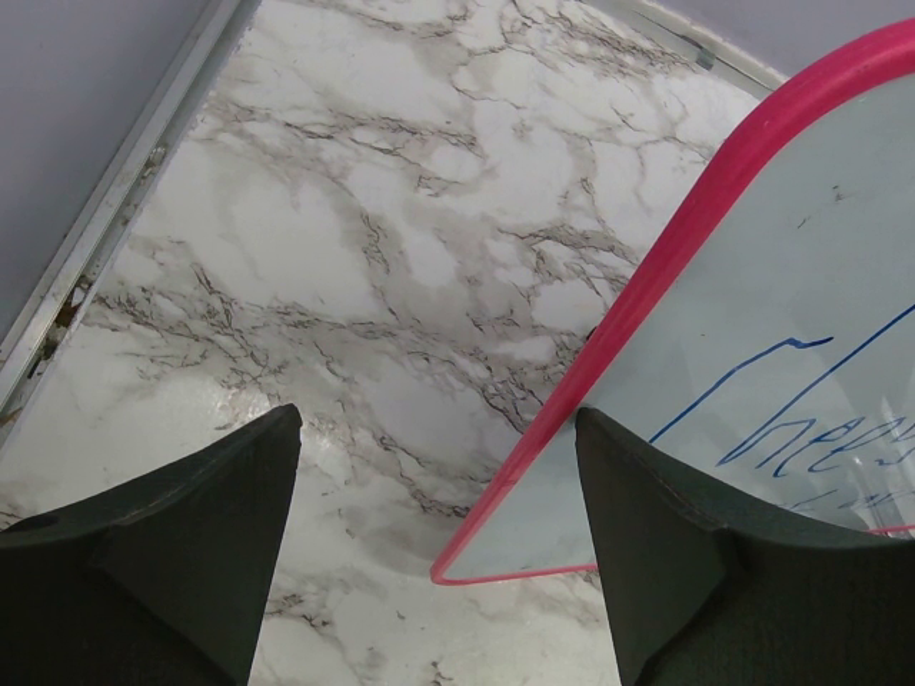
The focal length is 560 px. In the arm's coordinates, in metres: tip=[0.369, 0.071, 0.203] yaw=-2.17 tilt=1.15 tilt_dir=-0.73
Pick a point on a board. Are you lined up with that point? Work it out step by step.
Board: at (751, 350)
Spot straight below the gripper: (359, 461)
Gap right in the picture ≈ 0.068 m
Gap up in the picture ≈ 0.015 m
Picture right, in the arm's axes = (cos(yaw), sin(yaw)) = (cos(-2.17), sin(-2.17)) = (-0.564, -0.826)
Picture up, in the arm's axes = (-sin(yaw), cos(yaw)) = (0.826, -0.564)
Move = gap right × picture right + gap up × picture up = 0.068 × (-0.564, -0.826) + 0.015 × (0.826, -0.564) = (-0.026, -0.065) m
Target = tip + move = (0.369, 0.071) + (-0.026, -0.065) = (0.343, 0.006) m
Length of the move = √((-0.026)² + (-0.065)²) = 0.070 m
Lined up (within 0.02 m)? 0.070 ≥ 0.02, so no
